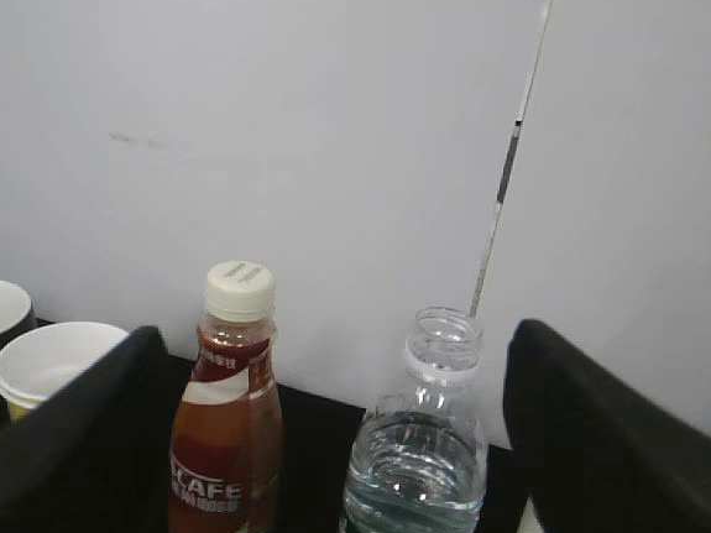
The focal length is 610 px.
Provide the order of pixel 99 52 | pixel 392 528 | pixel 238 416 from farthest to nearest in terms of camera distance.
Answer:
pixel 99 52
pixel 238 416
pixel 392 528

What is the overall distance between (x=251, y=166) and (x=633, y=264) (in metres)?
0.255

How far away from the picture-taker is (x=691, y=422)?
0.406 meters

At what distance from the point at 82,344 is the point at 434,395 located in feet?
0.665

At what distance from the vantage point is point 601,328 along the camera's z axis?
0.396 m

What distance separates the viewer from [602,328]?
1.300ft

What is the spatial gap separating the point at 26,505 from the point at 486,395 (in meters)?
0.396

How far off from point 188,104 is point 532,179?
0.233 m

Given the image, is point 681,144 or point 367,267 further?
point 367,267

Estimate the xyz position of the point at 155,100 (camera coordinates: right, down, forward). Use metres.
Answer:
(-0.139, -0.115, 0.417)

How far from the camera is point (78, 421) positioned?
0.080 meters

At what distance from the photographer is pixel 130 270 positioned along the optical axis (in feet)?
1.557

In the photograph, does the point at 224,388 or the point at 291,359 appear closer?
the point at 224,388

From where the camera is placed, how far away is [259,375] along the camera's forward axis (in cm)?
28.6

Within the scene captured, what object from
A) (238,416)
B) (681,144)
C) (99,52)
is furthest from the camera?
(99,52)

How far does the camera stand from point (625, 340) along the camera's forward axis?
1.299 feet

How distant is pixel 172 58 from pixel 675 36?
30.5cm

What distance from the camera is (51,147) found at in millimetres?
452

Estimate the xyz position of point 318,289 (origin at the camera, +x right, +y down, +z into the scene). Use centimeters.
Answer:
(-2.7, 1.7, 43.8)

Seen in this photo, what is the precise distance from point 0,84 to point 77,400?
0.446 m

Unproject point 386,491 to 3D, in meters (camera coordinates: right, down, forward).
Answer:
(0.012, 0.089, 0.244)

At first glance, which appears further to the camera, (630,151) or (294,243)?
(294,243)

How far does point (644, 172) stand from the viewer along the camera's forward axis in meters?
0.356
